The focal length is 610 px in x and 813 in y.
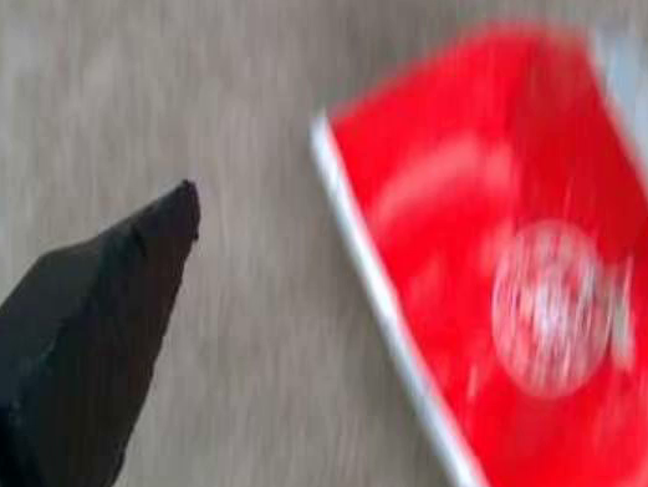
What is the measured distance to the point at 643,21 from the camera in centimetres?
26.6

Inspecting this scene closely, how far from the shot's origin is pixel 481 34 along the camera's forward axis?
253mm

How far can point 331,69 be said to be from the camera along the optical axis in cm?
24.3

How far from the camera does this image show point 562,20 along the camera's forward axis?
26.3 cm

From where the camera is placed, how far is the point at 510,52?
8.88 inches
